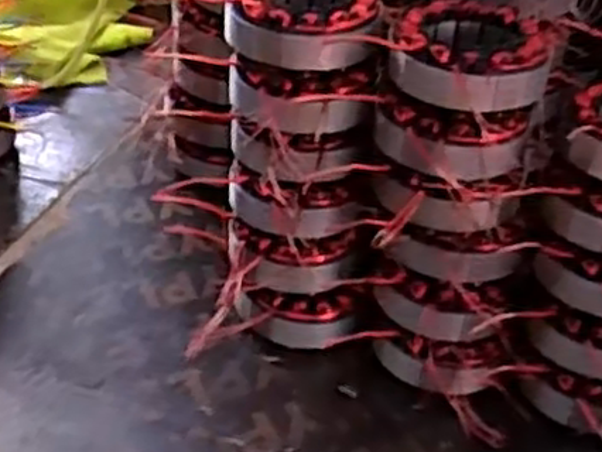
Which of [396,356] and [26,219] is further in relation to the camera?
[26,219]

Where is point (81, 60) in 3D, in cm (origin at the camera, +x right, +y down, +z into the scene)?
(-19.8, -14.9, 86.3)

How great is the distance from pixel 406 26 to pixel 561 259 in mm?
159

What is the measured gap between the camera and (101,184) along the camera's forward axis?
759mm

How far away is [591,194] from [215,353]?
9.94 inches

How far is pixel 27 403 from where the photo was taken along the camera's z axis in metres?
0.58

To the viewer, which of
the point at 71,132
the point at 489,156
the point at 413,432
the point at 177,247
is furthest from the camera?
the point at 71,132

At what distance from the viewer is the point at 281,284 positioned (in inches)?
23.95

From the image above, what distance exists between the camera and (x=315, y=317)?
624 millimetres

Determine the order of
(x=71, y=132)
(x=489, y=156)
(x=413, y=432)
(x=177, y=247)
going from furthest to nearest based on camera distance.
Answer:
(x=71, y=132), (x=177, y=247), (x=413, y=432), (x=489, y=156)

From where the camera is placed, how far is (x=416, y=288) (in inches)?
23.14

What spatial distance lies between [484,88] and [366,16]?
7.8 centimetres

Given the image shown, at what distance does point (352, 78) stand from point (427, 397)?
0.21 metres

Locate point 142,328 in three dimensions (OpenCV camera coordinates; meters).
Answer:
(-0.105, 0.067, 0.641)

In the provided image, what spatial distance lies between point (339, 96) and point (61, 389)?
0.24m

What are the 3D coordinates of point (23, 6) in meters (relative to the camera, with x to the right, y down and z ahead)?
(-0.274, -0.217, 0.941)

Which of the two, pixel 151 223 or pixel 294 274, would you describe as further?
pixel 151 223

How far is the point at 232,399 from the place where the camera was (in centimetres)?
59.8

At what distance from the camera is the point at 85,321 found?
2.099 feet

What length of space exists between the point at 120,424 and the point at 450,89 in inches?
10.69

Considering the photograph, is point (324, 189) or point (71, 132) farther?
point (71, 132)

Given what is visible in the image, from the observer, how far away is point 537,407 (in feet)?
1.98

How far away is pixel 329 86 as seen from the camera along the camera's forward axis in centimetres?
54.0
